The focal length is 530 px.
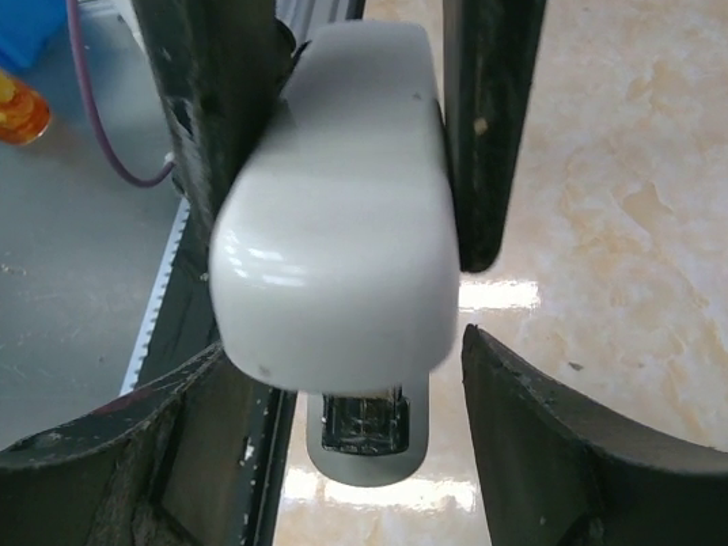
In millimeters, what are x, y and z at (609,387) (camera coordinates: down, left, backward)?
(72, -154, -330)

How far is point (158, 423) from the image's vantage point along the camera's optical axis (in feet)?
0.274

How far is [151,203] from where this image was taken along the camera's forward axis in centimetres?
50.8

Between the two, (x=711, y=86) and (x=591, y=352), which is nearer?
(x=591, y=352)

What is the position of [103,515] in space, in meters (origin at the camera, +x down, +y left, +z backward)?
(0.029, 0.032, -0.065)

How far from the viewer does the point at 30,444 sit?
73mm

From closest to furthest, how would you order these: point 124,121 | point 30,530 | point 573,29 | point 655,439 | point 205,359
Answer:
point 30,530, point 655,439, point 205,359, point 573,29, point 124,121

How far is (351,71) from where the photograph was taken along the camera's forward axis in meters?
0.090

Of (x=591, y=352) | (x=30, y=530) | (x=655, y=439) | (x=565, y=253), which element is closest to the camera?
(x=30, y=530)

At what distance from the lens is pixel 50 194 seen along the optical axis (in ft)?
1.802

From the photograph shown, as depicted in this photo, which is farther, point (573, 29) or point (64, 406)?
point (573, 29)

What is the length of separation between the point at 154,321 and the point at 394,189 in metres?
0.420

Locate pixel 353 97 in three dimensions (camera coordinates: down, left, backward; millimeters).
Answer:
(-27, 2, -81)

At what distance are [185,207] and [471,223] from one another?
46.2 centimetres

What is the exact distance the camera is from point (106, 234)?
1.650 ft

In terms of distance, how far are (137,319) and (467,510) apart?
0.300 meters

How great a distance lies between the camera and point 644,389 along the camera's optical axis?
32.4 centimetres

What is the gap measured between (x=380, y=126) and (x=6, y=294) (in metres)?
0.546

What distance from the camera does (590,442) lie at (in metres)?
0.076

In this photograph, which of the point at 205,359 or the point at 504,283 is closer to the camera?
the point at 205,359

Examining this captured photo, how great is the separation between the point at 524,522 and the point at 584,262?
308 millimetres

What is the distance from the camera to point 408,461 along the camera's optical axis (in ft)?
0.407

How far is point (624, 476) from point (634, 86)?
0.451 metres
